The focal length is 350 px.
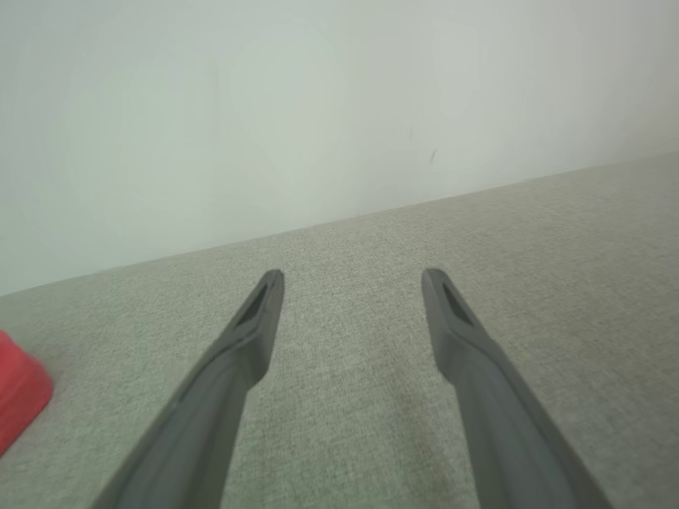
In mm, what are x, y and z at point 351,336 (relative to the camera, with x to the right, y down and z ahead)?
(6, 41, 170)

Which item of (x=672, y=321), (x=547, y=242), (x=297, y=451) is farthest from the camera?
(x=547, y=242)

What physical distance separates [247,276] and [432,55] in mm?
388

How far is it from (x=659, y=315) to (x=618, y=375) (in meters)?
0.051

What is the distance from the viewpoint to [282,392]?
14.6 centimetres

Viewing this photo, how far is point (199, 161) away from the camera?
432 millimetres

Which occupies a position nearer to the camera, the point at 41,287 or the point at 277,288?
the point at 277,288

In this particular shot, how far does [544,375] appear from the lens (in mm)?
134

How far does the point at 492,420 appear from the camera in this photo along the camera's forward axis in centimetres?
6.3

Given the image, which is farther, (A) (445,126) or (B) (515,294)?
(A) (445,126)

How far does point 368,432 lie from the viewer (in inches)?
4.92

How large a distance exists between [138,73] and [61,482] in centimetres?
40.4

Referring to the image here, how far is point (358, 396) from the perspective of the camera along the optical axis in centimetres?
13.9

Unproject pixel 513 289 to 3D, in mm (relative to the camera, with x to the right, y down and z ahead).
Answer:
(96, 19, 182)

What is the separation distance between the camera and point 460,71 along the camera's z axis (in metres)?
0.457

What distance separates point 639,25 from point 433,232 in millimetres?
550

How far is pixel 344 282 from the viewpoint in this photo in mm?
212
